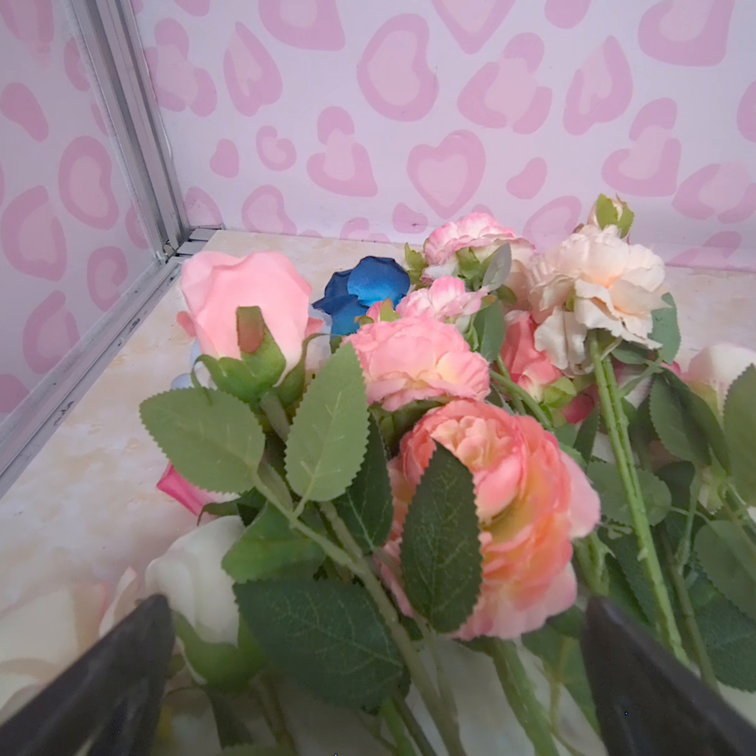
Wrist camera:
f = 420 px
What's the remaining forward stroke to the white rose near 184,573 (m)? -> Approx. 0.047 m.
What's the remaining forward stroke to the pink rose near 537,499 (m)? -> Approx. 0.038 m.
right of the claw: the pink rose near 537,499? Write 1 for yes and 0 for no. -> 1
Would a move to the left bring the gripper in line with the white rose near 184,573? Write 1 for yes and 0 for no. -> 1
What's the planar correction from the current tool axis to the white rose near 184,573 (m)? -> 0.067 m to the left, 0.040 m down.
